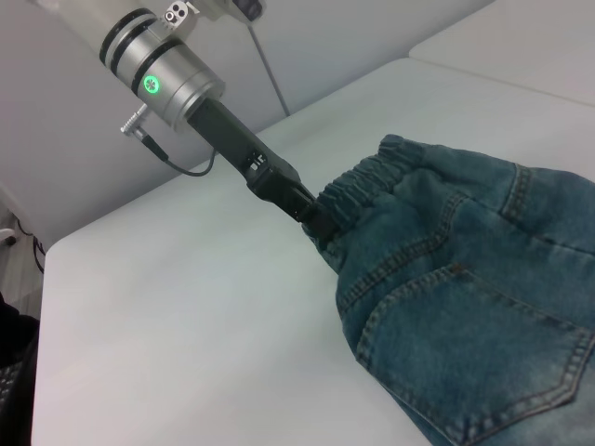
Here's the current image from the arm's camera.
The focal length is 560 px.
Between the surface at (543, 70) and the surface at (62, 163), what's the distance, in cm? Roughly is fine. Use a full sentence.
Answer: The segment joining the surface at (543, 70) and the surface at (62, 163) has a length of 63 centimetres.
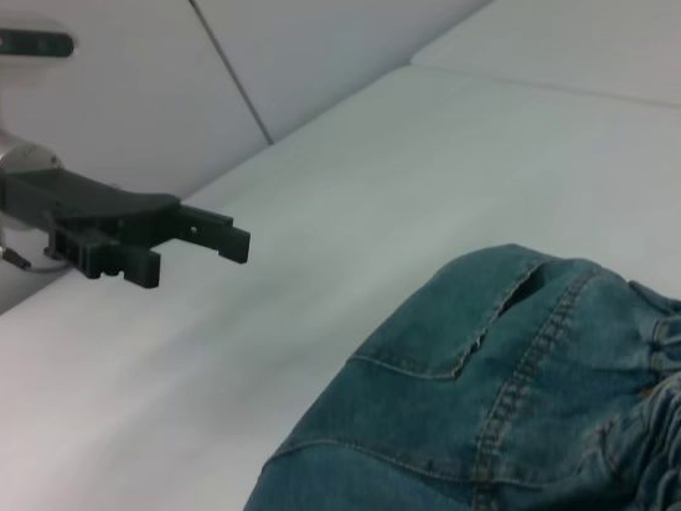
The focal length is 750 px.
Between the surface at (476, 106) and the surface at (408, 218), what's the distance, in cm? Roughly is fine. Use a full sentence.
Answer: The segment joining the surface at (476, 106) and the surface at (408, 218) has a length of 19 centimetres.
